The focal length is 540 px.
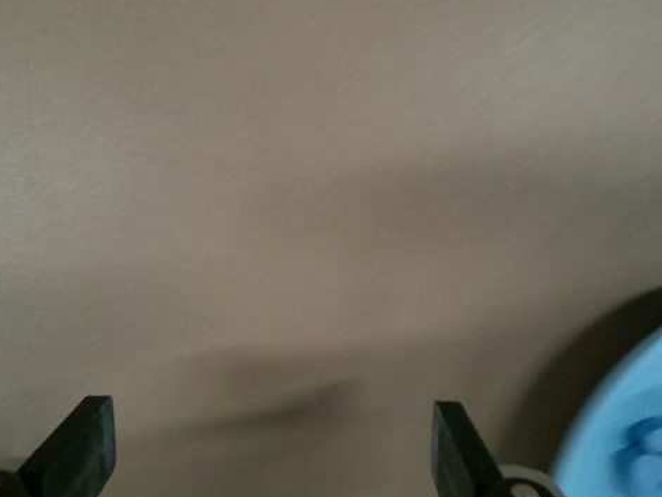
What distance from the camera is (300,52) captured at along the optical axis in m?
0.184

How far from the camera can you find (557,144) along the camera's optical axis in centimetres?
19.4

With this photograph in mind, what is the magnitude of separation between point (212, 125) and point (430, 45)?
0.081 metres

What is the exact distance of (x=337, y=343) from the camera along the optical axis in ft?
0.645

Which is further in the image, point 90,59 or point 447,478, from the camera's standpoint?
point 90,59

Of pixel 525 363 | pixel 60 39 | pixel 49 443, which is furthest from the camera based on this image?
pixel 525 363

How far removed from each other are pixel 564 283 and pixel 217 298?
125 millimetres

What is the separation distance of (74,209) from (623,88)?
19.8 cm

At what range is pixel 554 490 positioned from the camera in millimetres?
113

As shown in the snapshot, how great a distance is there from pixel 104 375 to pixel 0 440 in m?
0.045

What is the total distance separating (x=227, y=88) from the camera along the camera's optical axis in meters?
0.184

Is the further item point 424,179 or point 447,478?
point 424,179

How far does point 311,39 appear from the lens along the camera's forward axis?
18.4cm

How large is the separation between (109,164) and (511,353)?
0.519ft

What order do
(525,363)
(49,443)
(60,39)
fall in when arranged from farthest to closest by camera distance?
(525,363) > (60,39) > (49,443)

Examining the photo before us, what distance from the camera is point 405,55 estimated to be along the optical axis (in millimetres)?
187

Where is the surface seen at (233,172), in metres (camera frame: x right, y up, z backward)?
(-0.034, 0.026, -0.187)

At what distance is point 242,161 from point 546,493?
13.2 cm

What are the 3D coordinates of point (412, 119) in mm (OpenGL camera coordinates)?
(28, 45, -190)

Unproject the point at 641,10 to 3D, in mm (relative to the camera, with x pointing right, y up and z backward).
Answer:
(110, 84, -191)

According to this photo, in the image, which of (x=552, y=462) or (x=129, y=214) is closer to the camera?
(x=129, y=214)

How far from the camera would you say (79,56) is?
179 millimetres

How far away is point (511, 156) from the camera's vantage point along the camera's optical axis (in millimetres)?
193
